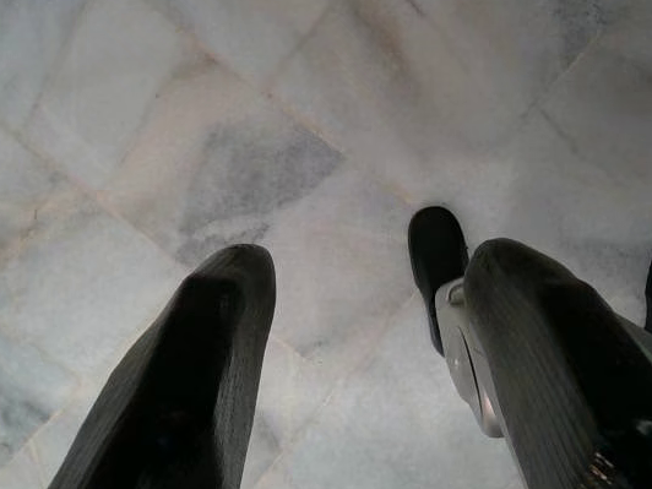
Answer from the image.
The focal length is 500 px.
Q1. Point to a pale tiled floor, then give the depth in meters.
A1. <308, 94>, 0.647 m

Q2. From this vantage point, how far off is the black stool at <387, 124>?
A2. I can't tell, because I don't see any black stool.

